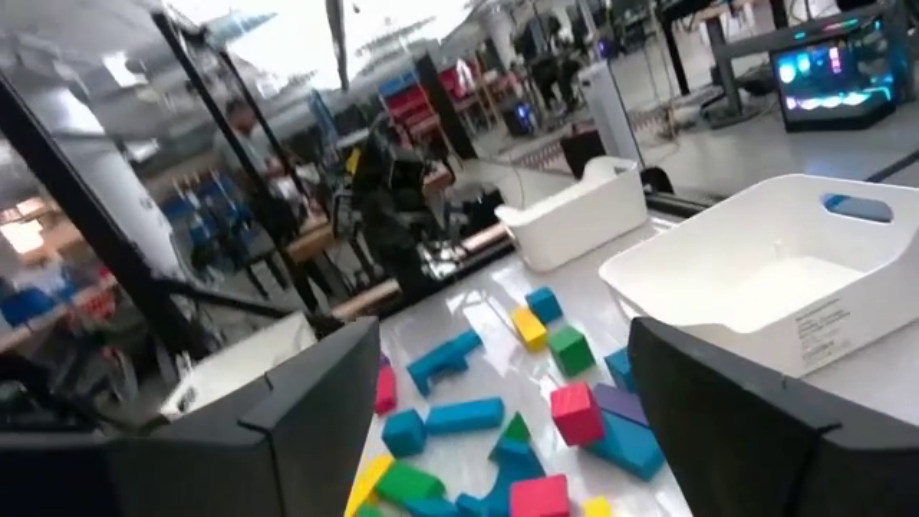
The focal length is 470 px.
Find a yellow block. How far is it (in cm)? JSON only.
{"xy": [527, 323], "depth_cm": 51.4}
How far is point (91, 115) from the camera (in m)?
3.106
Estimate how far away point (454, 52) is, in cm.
352.3
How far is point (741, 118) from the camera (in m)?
3.370
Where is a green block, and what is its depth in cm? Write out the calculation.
Pixel: (572, 356)
Opposite edges: (560, 330), (581, 371)
Span in pixels = √((581 - 560)² + (371 - 330)²) = 46 px
Physical span ≈ 4.2 cm
Distance = focal length · physical span / span in pixels = 470 · 4.2 / 46 = 42.9 cm
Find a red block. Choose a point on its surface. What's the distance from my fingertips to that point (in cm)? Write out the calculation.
Where the fingertips would meet: pixel (504, 337), depth ≈ 10.9 cm
Red block: pixel (576, 410), depth ≈ 32.7 cm
Ahead = object depth - fingertip depth = 32.7 - 10.9 = 21.8 cm
Right of the fingertips ≈ 7.2 cm
Down from the fingertips ≈ 8.8 cm
Total distance = √(ahead² + right² + down²) = √(21.8² + 7.2² + 8.8²) = 24.6 cm
